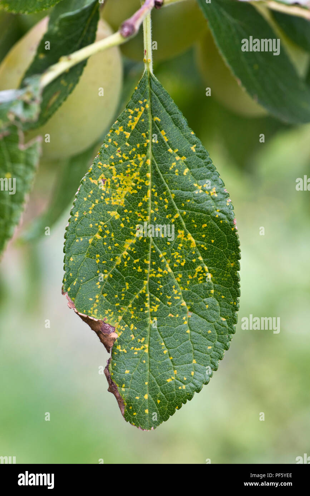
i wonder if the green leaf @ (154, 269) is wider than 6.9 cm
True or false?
false
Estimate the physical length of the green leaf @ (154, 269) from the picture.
7.3 cm
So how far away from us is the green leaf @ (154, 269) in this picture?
15.0 cm
